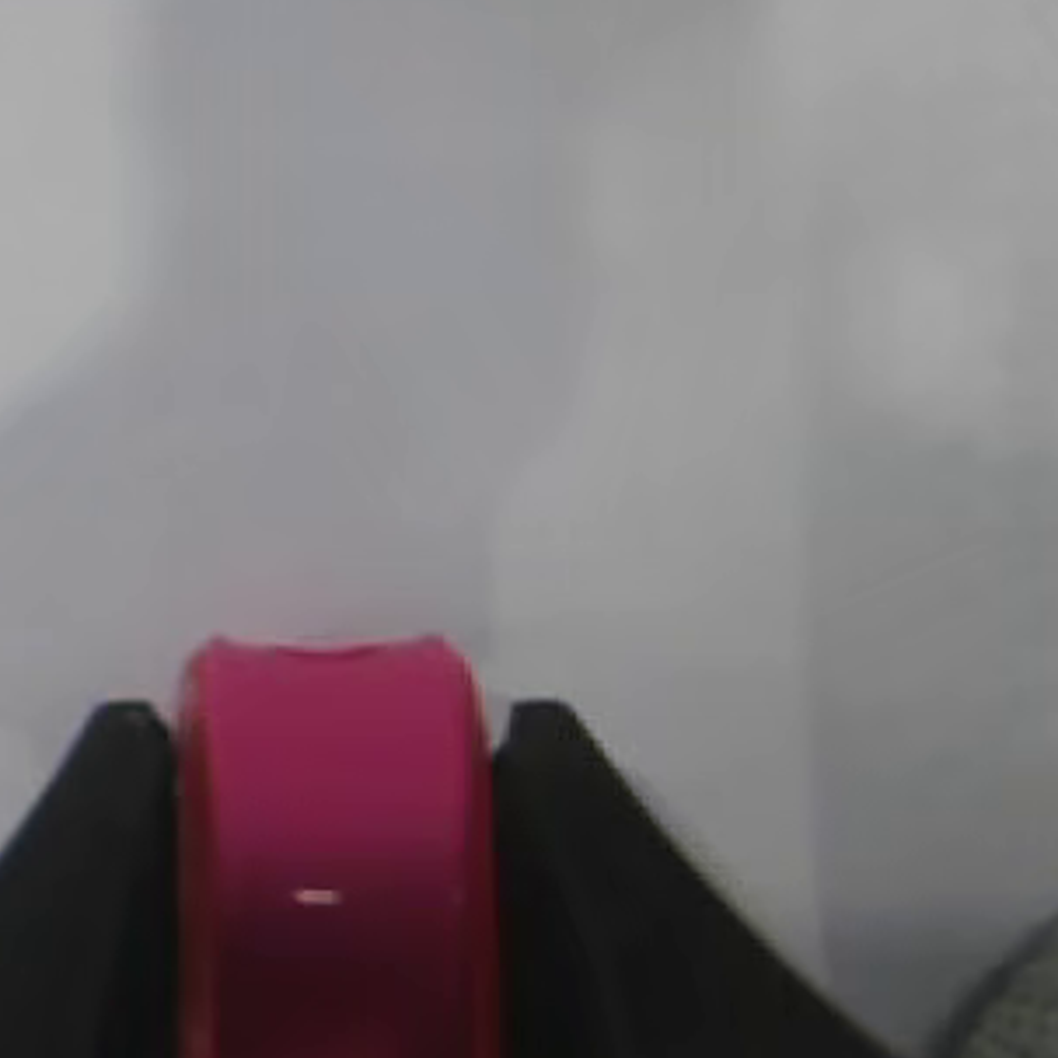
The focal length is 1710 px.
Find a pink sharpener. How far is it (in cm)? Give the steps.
Location: (343, 1028)
Endpoints: (183, 968), (497, 968)
Span in pixels = 497 − 183 = 314 px
Real span ≈ 1.9 cm
Depth = focal length × real span / span in pixels = 1710 × 1.9 / 314 = 10.3 cm
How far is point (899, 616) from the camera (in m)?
0.149
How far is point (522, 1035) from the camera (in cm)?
10.5
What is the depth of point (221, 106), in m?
0.133
